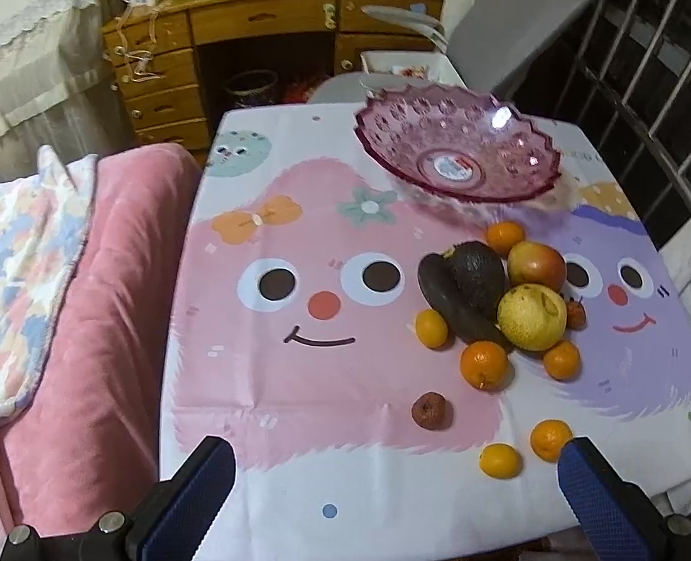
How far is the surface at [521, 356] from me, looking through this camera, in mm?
367 millimetres.
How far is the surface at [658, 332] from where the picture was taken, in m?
0.379 metres.
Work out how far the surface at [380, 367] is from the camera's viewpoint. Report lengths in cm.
36.3 centimetres.
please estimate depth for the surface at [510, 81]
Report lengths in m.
0.685 metres.
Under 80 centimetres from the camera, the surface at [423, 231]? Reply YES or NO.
YES.
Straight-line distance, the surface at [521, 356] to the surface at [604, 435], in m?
0.129 metres.
